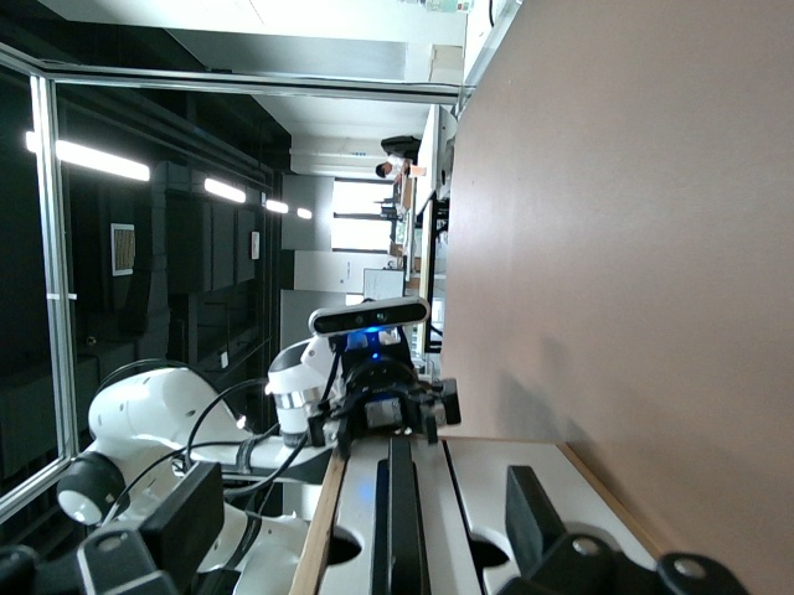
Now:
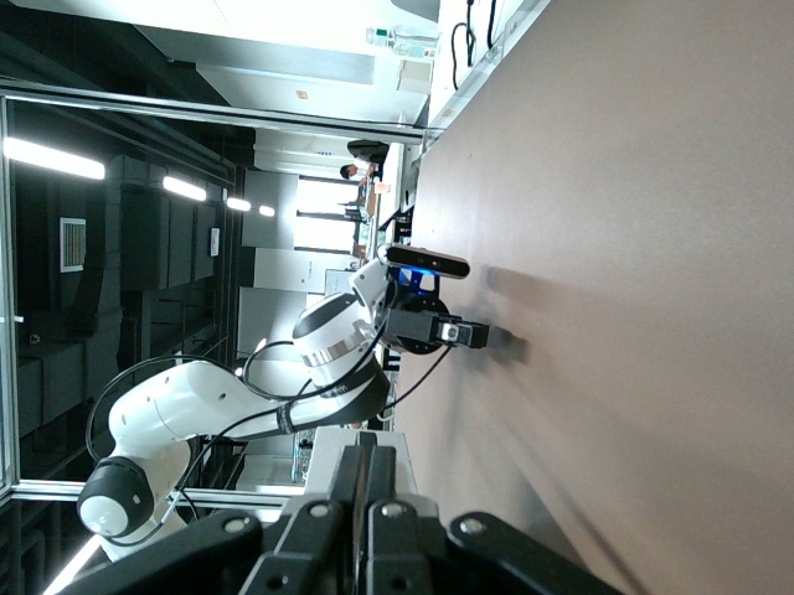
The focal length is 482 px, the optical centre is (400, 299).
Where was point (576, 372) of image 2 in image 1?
[649, 215]
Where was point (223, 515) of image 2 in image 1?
on the gripper
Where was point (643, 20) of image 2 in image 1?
out of view
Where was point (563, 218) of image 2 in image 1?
[625, 63]
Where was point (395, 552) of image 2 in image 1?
on the gripper
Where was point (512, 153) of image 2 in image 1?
[559, 40]
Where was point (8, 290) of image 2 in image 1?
[60, 267]
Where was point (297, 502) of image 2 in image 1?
moved
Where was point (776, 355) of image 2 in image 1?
out of view
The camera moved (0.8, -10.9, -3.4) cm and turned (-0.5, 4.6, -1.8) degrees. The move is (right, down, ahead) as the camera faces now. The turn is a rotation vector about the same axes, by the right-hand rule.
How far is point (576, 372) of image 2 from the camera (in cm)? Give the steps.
In image 1: (649, 215)
Lens distortion: small
With the camera's turn undone = (649, 215) rotated by (0.5, -4.6, 1.8) degrees = (605, 221)
Parallax in y = 221 - 372 = -151 px
Pixels from centre = 221 - 299 = -78 px
Depth = (focal length * move down - pixels from centre * move ahead) / parallax = (482 * (-10.9) - (-78) * (-3.4)) / (-151) = (-5253.8 - 265.2) / (-151) = -5519 / (-151) = 36.5 cm
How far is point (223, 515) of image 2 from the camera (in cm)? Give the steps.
In image 1: it moves with the camera, so can't triangulate
Depth ≈ 11.2 cm
